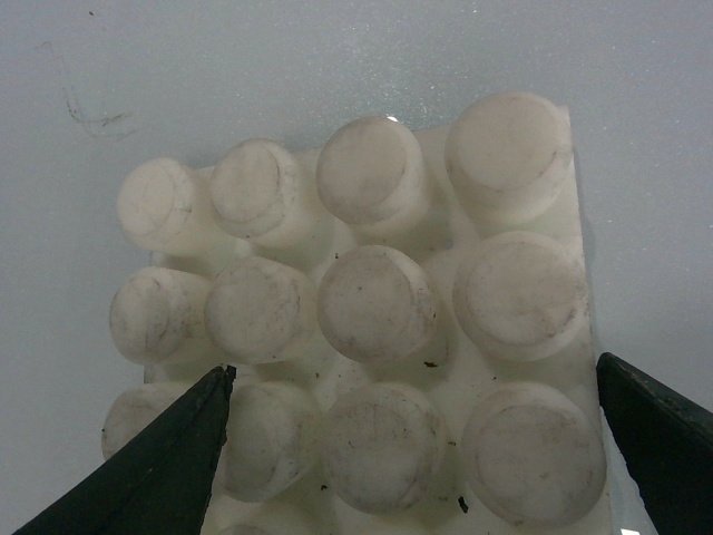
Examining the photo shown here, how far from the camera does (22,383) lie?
17.4 centimetres

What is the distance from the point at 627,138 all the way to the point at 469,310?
0.224ft

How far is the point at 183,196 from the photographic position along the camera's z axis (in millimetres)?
118

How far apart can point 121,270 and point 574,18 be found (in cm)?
16.7

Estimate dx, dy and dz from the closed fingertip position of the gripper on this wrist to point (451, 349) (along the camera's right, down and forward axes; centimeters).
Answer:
(1.5, -0.4, 0.4)

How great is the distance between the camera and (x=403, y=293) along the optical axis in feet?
0.306

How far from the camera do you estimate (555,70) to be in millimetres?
121

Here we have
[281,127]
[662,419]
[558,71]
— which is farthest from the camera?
[281,127]

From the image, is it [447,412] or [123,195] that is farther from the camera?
[123,195]

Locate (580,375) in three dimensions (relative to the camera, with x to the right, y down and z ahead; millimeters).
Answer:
(49, 22, 96)

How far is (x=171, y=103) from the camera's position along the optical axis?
0.542 ft

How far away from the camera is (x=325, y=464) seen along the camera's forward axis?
9.5 cm

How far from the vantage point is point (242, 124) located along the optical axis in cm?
15.4

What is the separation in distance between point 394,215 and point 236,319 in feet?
0.147

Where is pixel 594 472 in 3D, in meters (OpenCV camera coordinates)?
(0.043, 0.036, 0.080)

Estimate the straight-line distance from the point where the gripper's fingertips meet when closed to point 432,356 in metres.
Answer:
0.012

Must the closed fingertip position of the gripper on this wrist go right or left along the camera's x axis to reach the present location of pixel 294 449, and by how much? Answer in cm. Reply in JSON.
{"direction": "left", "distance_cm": 2.2}

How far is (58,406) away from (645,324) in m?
0.197

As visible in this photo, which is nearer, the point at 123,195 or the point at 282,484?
the point at 282,484

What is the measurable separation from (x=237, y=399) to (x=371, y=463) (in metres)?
0.035

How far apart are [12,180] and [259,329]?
0.163 meters

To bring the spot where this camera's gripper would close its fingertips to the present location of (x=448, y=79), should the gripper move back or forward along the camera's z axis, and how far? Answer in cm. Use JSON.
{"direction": "forward", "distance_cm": 3.1}

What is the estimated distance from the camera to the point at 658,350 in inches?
4.21

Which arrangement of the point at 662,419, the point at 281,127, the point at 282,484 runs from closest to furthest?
1. the point at 662,419
2. the point at 282,484
3. the point at 281,127

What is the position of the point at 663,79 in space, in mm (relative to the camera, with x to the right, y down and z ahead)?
(79, -50, 113)

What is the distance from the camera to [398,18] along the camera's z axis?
13.9 centimetres
